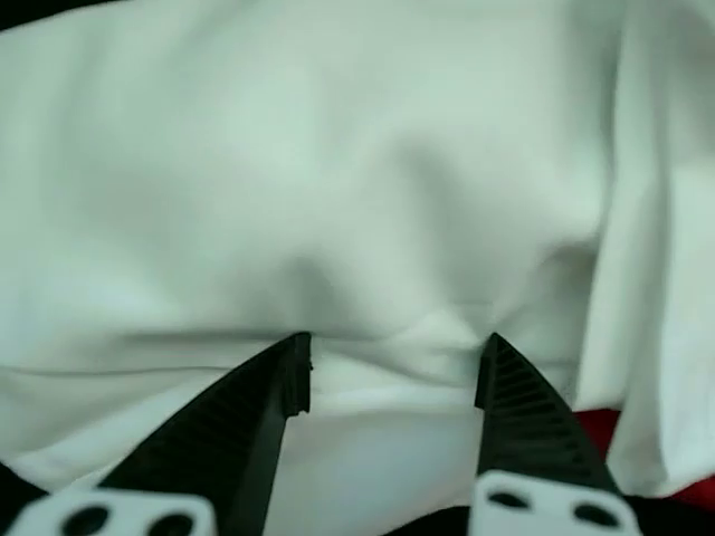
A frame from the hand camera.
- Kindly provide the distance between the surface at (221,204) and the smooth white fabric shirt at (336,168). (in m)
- 0.033 m
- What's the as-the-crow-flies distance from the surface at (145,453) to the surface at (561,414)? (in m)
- 0.087 m
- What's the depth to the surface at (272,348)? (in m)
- 0.141 m
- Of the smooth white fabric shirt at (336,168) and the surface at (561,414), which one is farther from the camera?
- the smooth white fabric shirt at (336,168)
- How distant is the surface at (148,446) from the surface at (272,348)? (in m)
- 0.045 m
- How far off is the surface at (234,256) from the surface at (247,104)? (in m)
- 0.042 m
